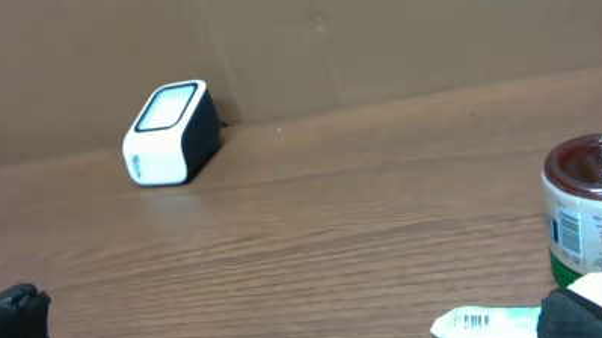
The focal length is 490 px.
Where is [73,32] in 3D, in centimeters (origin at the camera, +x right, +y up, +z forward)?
(-33.2, 20.0, 70.1)

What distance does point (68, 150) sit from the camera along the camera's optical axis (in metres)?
0.835

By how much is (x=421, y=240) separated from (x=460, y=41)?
29.2 centimetres

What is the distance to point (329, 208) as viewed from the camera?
0.459 m

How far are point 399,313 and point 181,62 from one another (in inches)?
19.13

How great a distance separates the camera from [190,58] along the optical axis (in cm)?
67.2

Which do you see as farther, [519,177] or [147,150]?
[147,150]

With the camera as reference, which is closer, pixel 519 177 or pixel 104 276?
pixel 519 177

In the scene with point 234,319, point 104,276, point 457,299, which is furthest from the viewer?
point 104,276

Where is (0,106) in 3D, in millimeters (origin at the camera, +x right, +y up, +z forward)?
(-510, 107, 825)

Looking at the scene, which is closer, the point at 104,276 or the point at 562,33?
the point at 104,276

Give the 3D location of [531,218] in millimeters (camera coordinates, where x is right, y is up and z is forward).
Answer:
(173, -36, 368)

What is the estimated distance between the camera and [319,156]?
55.4 cm

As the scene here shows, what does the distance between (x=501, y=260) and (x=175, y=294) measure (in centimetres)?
25.7

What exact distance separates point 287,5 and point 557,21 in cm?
31.3

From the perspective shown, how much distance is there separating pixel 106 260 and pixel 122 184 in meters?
0.168

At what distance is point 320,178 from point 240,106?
0.233 m

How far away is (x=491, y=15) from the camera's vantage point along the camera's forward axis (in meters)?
0.544

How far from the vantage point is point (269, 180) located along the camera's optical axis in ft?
1.771

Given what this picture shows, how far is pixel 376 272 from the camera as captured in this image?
0.371 meters

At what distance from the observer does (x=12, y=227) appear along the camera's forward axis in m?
0.630

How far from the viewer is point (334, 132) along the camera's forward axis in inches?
23.55

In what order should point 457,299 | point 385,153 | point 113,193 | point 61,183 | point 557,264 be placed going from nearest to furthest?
point 557,264
point 457,299
point 385,153
point 113,193
point 61,183
